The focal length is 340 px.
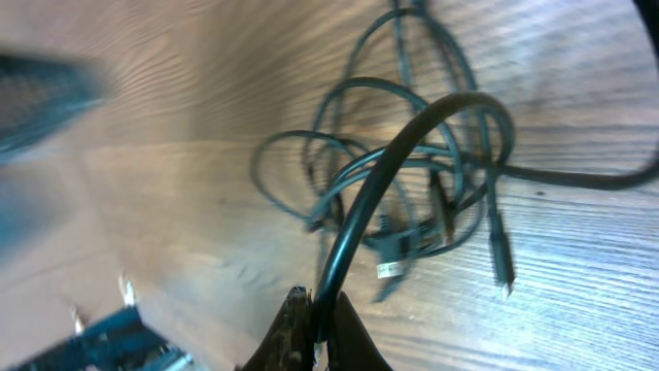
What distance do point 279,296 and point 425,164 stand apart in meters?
0.256

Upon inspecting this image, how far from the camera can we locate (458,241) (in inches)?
9.07

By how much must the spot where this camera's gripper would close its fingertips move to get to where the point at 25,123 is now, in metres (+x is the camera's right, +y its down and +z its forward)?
(-0.124, -0.060, 0.041)

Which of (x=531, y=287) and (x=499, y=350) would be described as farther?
(x=499, y=350)

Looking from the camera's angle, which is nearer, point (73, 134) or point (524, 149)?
point (524, 149)

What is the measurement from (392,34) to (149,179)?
452 millimetres

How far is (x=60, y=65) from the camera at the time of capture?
13.4 cm

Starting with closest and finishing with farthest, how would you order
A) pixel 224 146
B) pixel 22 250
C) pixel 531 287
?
pixel 531 287 → pixel 224 146 → pixel 22 250

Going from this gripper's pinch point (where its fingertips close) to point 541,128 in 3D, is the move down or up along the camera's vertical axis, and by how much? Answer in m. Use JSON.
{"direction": "up", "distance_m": 0.065}

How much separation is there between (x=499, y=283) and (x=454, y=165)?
0.087 metres

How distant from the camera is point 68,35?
0.547 meters

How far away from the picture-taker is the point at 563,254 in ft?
0.629

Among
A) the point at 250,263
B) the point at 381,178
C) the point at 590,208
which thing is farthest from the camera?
the point at 250,263

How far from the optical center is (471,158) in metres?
0.206

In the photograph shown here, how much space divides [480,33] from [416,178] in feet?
0.320

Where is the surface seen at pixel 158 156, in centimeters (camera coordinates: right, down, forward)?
(-24.2, -4.0, 47.7)

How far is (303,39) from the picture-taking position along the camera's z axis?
258 millimetres

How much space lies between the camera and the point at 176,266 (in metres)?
0.566

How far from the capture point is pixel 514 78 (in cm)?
18.0

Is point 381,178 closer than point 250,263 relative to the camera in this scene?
Yes

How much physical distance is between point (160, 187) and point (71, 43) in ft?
0.969

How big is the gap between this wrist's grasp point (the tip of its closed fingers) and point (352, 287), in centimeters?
22.5

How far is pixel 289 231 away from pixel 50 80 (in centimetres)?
23.9

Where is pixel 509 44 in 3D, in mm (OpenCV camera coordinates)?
(97, -74, 177)

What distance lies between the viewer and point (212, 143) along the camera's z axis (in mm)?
381

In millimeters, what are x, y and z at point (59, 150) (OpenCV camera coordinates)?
(-556, -69, 688)

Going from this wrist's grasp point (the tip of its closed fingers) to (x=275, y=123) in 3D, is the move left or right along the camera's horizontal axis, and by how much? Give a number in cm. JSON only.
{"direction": "left", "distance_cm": 4.7}
